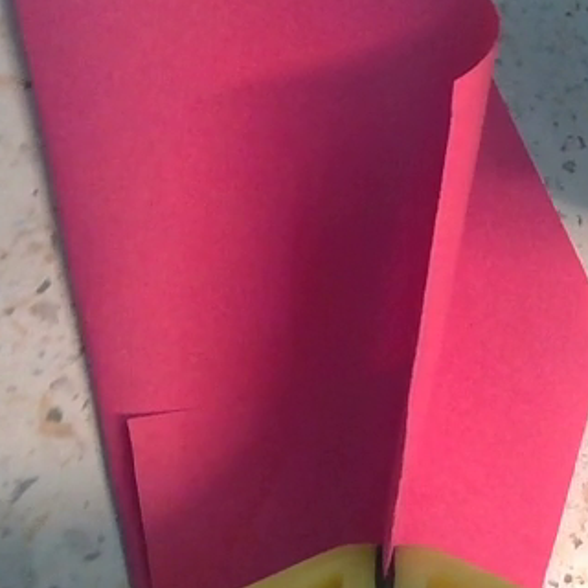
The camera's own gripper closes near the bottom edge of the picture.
Question: How far is the paper at pixel <248, 214> from the fingertips, broken down into sideways, up-down and forward-back?
Answer: Left 0.9 in, up 1.4 in, forward 1.7 in.

